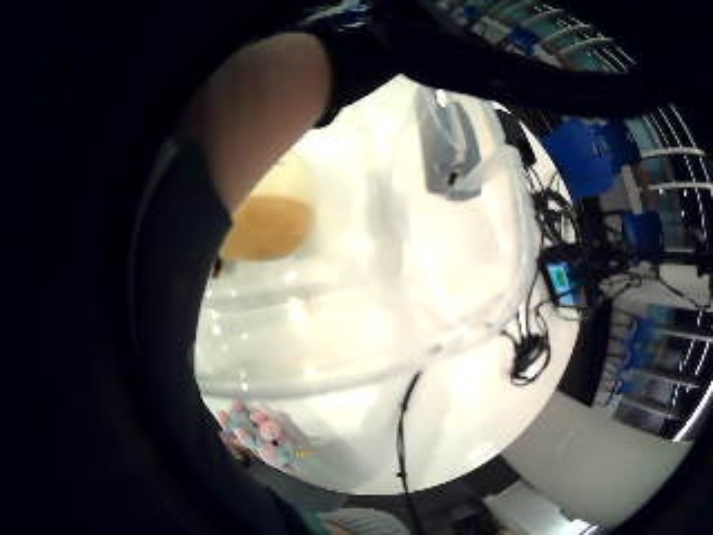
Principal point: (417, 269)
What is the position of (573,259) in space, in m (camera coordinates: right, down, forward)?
(0.269, -0.017, 0.240)

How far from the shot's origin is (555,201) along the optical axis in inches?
13.23

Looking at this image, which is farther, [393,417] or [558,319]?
[558,319]

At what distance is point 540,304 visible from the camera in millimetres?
317

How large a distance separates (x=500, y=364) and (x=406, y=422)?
0.658ft

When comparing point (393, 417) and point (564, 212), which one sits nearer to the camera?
point (393, 417)

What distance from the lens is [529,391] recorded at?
31.7 centimetres

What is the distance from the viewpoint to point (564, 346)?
0.349 m

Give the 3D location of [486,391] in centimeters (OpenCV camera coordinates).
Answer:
(13.2, 23.4, 28.4)

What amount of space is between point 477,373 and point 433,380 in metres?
0.084

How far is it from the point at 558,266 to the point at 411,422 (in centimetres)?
39.0

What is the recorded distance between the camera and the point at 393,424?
22.3cm

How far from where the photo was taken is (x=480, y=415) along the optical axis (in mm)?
279

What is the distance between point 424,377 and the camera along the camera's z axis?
0.834 feet

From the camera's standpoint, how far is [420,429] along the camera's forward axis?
247 millimetres

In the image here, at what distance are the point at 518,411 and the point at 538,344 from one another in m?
0.196

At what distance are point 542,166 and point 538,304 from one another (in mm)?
347

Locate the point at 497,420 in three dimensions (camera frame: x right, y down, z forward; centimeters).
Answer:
(18.1, 34.1, 29.2)

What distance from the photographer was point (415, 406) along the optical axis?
0.248 metres

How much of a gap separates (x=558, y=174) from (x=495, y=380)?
547 mm
